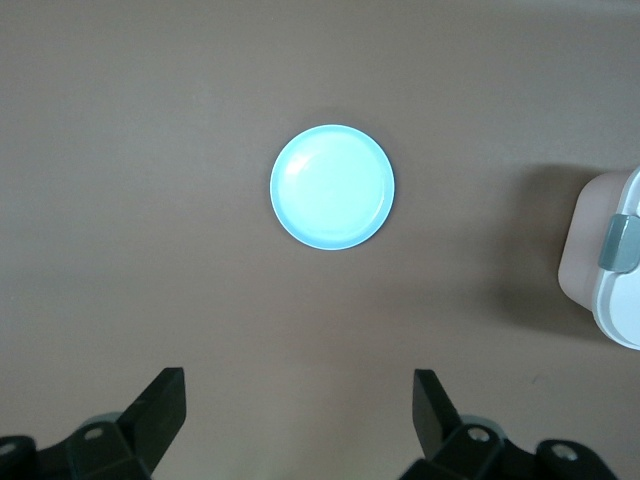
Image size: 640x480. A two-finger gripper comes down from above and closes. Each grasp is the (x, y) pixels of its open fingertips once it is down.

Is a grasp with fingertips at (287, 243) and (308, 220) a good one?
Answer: Yes

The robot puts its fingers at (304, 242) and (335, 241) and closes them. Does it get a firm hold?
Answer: No

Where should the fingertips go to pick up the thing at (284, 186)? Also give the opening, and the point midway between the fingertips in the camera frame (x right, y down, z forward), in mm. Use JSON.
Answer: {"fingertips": [[333, 148], [335, 119]], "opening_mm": 42, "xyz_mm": [17, -165, 580]}

